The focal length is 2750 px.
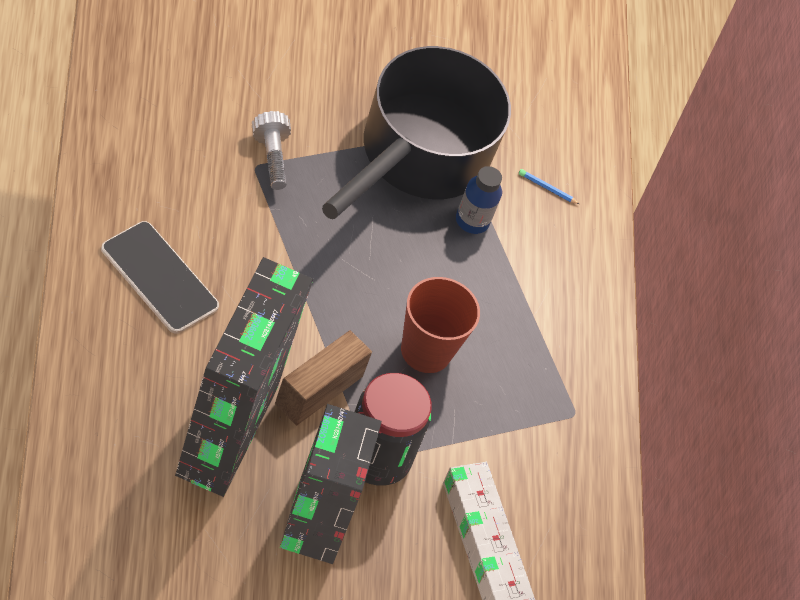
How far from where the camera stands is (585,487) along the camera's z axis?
3.23m

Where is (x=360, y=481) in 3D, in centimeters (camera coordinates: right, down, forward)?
(-4.3, 19.6, 296.8)

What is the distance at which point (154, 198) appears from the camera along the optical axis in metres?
3.33

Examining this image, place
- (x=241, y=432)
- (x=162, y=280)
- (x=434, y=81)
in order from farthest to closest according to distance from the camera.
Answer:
(x=434, y=81) > (x=162, y=280) > (x=241, y=432)

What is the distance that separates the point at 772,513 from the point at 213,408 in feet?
2.70

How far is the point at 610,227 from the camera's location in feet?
11.32

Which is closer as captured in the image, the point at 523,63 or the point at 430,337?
the point at 430,337

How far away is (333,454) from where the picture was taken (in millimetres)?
2980

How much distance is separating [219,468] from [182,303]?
0.26 m

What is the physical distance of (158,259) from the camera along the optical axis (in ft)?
10.73

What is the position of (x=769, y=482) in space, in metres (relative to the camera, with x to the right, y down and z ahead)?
(0.467, 0.231, 3.472)

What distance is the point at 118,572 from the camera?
3038mm

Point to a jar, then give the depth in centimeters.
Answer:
[397,426], 307.2 centimeters

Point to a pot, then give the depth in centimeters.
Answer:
(429, 126), 347.4 centimeters

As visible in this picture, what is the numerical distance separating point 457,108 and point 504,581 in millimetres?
696

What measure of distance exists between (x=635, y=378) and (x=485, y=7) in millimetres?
582

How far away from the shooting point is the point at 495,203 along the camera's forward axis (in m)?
3.35

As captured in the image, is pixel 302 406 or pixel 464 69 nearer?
pixel 302 406

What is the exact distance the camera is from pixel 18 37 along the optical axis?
440.2cm
